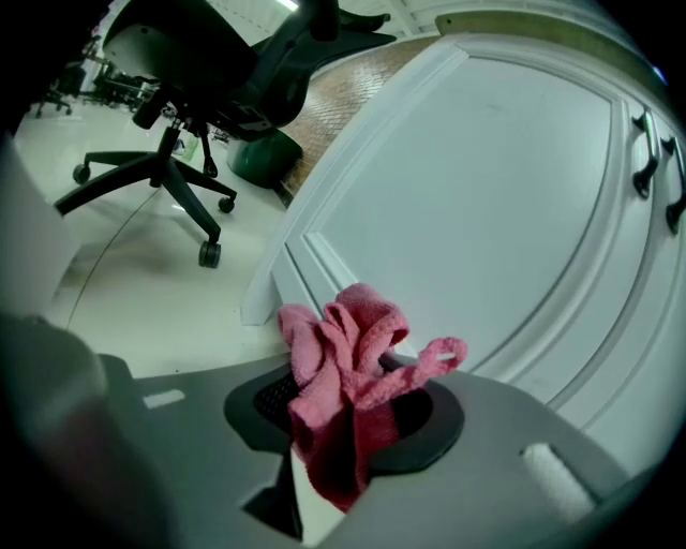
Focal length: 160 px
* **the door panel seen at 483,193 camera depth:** 8.4 cm
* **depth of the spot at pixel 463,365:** 7.7 cm
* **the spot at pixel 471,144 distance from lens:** 9.0 cm
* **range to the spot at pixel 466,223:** 9.1 cm
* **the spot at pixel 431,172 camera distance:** 11.1 cm
